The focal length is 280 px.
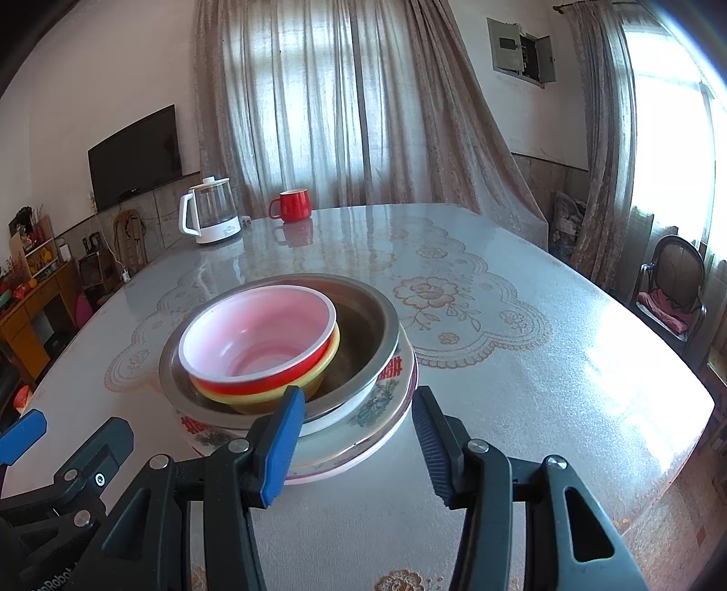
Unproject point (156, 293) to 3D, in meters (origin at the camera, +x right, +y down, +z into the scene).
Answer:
(-0.384, -0.045, 0.434)

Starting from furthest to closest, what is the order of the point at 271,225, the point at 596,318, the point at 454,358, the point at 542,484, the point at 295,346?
the point at 271,225
the point at 596,318
the point at 454,358
the point at 295,346
the point at 542,484

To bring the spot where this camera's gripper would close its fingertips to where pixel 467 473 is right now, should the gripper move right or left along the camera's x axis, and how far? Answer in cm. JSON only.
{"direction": "right", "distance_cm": 3.1}

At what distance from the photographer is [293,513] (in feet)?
0.458

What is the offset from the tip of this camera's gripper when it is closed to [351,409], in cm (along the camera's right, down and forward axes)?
(-0.4, 2.0, 3.6)

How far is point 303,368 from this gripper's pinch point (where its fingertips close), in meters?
0.041

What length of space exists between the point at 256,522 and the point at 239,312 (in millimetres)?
164

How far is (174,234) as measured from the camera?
181.2 cm

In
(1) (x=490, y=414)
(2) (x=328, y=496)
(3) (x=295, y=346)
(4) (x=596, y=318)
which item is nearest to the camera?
(2) (x=328, y=496)

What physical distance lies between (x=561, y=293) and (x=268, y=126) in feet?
6.162

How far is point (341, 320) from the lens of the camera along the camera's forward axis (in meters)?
0.237

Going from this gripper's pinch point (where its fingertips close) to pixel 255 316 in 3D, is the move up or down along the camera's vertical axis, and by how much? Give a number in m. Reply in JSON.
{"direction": "up", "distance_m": 0.037}

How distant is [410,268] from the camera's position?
430 millimetres

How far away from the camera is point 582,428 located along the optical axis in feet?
0.534

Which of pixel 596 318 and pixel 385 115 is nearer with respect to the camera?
pixel 596 318

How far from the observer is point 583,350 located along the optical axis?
0.240 m

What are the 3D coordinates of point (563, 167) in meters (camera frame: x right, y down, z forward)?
(2.017, -1.463, 1.872)

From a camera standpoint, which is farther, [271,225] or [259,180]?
[259,180]

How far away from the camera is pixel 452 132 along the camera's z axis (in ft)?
4.771

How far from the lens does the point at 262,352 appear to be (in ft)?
0.757

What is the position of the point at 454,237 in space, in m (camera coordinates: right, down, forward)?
(0.207, -0.169, 0.554)

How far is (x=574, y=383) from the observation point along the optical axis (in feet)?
0.671

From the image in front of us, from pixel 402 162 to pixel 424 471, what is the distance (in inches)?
73.76

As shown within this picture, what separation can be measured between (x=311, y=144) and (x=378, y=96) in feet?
1.860

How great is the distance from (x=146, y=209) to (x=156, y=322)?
2.100m

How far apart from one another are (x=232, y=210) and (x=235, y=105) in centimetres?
139.5

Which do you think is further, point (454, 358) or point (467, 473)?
point (454, 358)
